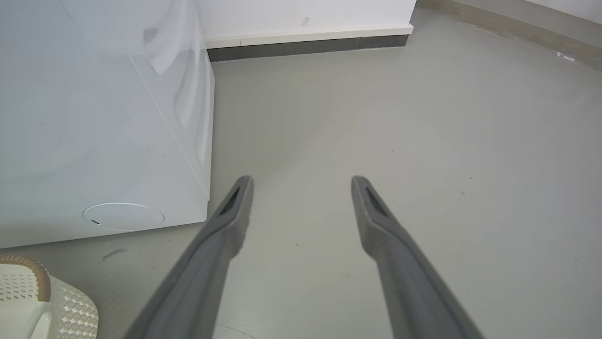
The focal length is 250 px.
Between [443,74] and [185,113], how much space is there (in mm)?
795

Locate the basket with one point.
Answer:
(32, 301)

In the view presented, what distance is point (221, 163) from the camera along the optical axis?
0.577 metres

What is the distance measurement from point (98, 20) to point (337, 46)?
30.70 inches

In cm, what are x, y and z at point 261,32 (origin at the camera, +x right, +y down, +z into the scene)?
(-12.7, -43.8, 77.8)

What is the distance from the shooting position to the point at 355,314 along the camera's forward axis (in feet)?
1.313

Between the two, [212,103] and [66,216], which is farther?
[212,103]

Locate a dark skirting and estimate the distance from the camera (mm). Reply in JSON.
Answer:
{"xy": [304, 44], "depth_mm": 826}

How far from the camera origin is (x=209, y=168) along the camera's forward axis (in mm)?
525

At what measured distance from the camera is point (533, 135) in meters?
0.644

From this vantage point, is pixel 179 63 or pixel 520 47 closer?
pixel 179 63

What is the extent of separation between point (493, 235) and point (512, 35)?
95.3cm

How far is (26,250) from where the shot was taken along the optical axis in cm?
43.4

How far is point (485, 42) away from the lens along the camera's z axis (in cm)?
93.3

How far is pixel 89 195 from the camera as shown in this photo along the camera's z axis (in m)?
0.327

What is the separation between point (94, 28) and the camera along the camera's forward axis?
0.614 feet

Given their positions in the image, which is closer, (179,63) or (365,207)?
(365,207)

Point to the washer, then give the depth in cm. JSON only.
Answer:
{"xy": [81, 118], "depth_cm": 22.8}

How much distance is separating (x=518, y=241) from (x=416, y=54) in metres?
0.672

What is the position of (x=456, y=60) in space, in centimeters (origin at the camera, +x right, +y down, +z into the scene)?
(54.6, -38.3, 85.1)
